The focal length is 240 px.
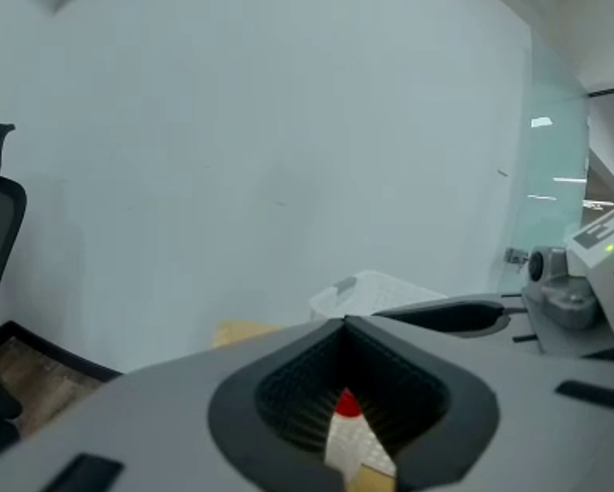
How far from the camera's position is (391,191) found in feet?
2.93

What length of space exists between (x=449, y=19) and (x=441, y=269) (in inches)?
48.47

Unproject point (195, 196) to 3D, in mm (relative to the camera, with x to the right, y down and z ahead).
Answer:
(-394, -164, 809)

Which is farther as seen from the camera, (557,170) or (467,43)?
(557,170)

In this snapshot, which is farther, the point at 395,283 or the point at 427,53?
the point at 427,53

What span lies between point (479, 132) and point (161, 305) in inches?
62.42

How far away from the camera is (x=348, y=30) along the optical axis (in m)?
0.69

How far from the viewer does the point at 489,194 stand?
96.4 centimetres

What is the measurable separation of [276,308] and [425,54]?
1.25 metres

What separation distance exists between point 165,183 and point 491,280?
159.5cm

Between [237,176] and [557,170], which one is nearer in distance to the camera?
[237,176]

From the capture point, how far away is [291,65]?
71.5 cm

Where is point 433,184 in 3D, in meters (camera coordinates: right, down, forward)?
(0.542, -0.250, 0.910)

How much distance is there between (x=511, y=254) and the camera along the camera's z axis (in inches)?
36.92

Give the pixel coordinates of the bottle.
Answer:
(349, 427)

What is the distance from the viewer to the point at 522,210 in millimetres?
939

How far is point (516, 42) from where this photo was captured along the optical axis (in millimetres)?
743

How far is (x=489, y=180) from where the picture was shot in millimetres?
945
